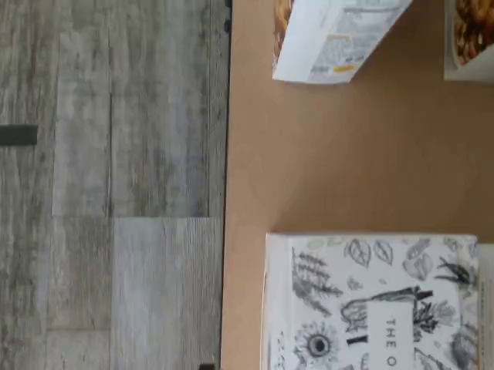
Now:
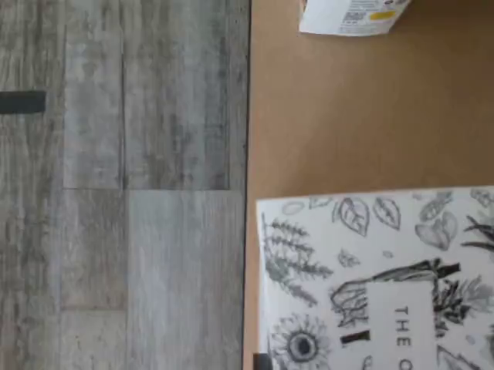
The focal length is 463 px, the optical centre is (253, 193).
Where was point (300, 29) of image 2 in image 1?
[274, 77]
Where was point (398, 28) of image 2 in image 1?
[358, 77]
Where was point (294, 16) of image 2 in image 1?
[268, 65]
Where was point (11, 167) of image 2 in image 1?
[3, 196]
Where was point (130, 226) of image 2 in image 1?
[115, 251]
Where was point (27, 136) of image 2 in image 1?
[18, 166]
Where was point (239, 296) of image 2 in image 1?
[217, 316]
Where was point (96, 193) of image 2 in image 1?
[83, 220]
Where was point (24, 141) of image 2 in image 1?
[15, 171]
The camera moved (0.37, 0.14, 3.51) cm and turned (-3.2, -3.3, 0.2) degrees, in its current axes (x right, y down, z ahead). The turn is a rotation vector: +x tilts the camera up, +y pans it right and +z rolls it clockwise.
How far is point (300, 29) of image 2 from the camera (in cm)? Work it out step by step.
Match in image 1: (274, 77)
Lens distortion: small
Without the rotation = (274, 77) rotated by (3.2, 3.3, -0.2) degrees = (301, 48)
Parallax in y = 48 − 29 = 19 px
Pixels from centre = 48 − 193 = -145 px
Depth = (focal length × move down − pixels from centre × move ahead) / parallax = (463 × 0.14 − (-145) × 3.51) / 19 = (64.82 − (-508.95)) / 19 = 573.77 / 19 = 30.2 cm
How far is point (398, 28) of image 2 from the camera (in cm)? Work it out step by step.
Match in image 1: (358, 77)
Lens distortion: small
Without the rotation = (358, 77) rotated by (3.2, 3.3, -0.2) degrees = (388, 47)
Parallax in y = 47 − 28 = 19 px
Pixels from centre = 47 − 193 = -146 px
Depth = (focal length × move down − pixels from centre × move ahead) / parallax = (463 × 0.14 − (-146) × 3.51) / 19 = (64.82 − (-512.46)) / 19 = 577.28 / 19 = 30.4 cm
